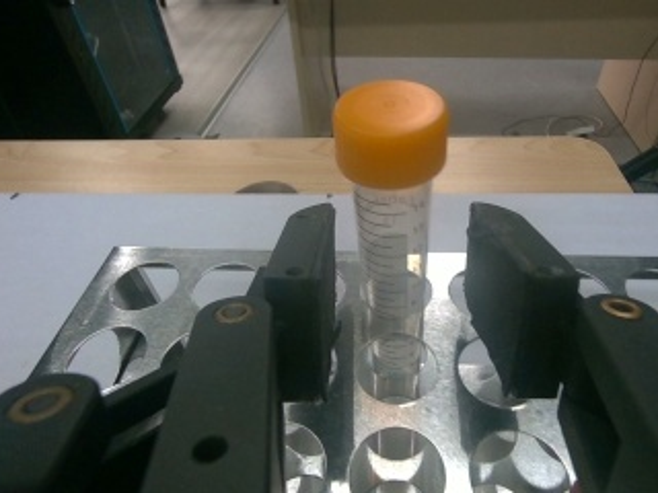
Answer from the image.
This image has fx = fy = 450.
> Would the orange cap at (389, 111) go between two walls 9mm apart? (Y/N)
N
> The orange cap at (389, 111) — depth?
Roughly 7.9cm from the viewpoint.
